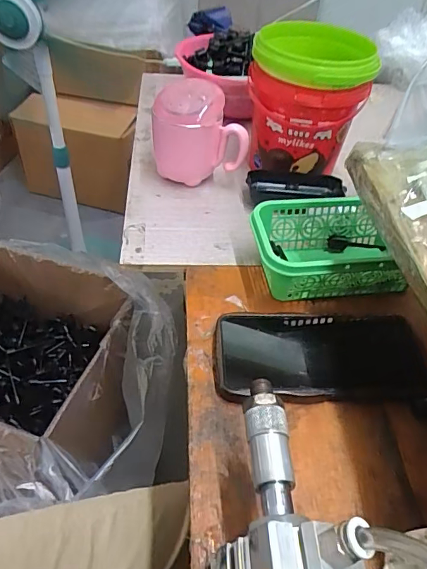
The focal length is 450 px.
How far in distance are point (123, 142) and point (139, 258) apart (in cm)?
112.6

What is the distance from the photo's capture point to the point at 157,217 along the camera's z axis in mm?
494

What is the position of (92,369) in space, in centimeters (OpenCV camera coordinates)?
(-18.5, 12.9, 69.4)

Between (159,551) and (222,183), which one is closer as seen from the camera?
(159,551)

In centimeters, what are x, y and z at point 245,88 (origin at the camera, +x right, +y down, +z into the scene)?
(4.3, -26.6, 60.5)

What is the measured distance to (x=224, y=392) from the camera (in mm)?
341

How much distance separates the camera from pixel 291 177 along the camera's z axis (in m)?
0.533

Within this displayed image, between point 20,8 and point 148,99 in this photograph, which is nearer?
point 148,99

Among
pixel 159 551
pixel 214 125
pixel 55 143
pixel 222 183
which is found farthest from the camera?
pixel 55 143

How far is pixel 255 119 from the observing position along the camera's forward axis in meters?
0.513

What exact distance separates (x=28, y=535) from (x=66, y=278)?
490 millimetres

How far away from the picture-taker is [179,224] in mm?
489

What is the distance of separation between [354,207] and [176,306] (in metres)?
1.009

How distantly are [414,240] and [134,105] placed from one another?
1.461 m

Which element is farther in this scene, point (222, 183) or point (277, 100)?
point (222, 183)

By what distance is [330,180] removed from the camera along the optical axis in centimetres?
52.5

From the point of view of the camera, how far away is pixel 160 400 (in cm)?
62.3

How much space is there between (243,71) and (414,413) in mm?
483

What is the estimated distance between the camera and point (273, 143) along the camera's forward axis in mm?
516

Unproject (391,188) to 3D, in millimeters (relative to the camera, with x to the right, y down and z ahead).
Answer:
(120, -65, 302)

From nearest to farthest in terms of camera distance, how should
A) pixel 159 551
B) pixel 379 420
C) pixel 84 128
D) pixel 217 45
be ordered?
1. pixel 379 420
2. pixel 159 551
3. pixel 217 45
4. pixel 84 128

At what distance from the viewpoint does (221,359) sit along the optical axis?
362 millimetres

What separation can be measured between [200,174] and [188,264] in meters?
0.148
